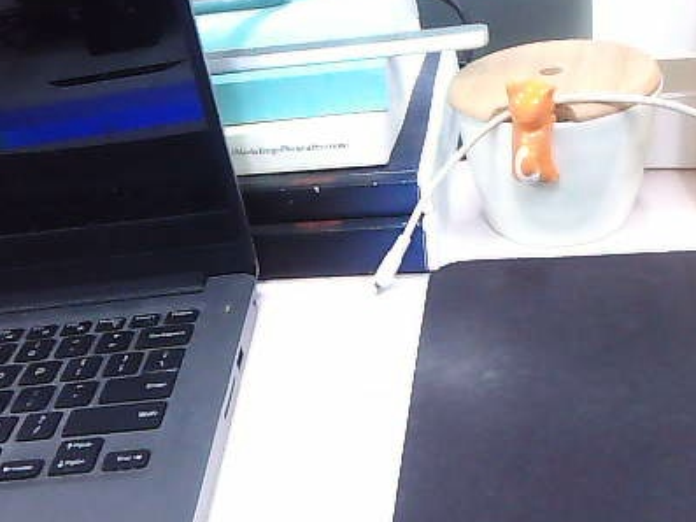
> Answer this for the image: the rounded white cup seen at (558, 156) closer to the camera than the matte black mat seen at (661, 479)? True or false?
false
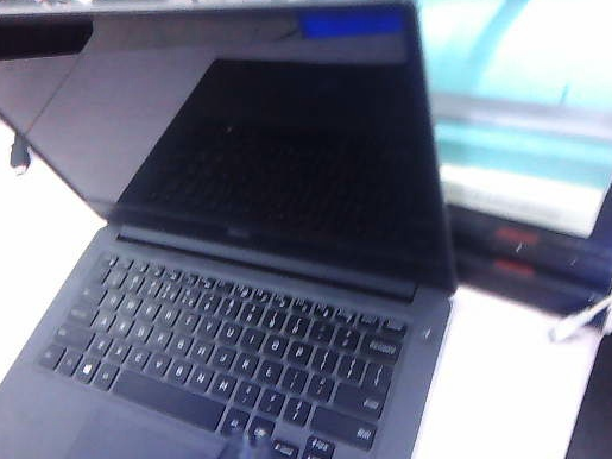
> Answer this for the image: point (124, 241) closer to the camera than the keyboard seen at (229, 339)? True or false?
false
